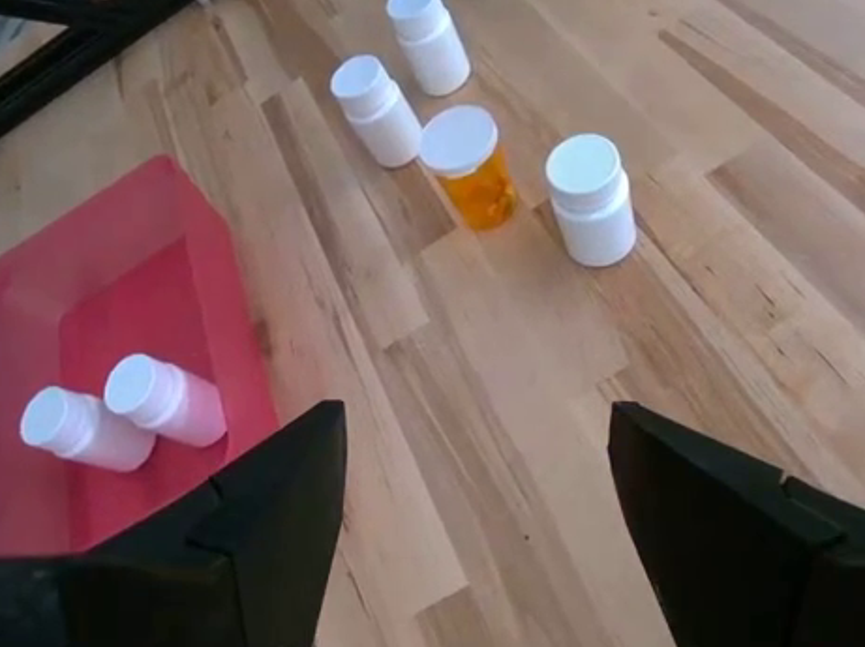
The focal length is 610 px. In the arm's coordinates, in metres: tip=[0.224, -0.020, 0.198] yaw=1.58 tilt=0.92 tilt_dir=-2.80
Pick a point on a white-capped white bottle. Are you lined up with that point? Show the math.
White-capped white bottle: pixel (158, 394)
Going straight down, the gripper lands at: (635, 556)
Gap right in the picture ≈ -0.234 m
Gap up in the picture ≈ 0.087 m
Picture right, in the arm's axes = (cos(yaw), sin(yaw)) = (cos(1.58), sin(1.58)) = (-0.009, 1.000)
Picture up, in the arm's axes = (-sin(yaw), cos(yaw)) = (-1.000, -0.009)
Move = gap right × picture right + gap up × picture up = -0.234 × (-0.009, 1.000) + 0.087 × (-1.000, -0.009) = (-0.085, -0.235) m
New position = tip + move = (0.224, -0.020) + (-0.085, -0.235) = (0.139, -0.255) m
Length of the move = √((-0.085)² + (-0.235)²) = 0.250 m
Lined up (within 0.02 m)? 0.250 ≥ 0.02, so no
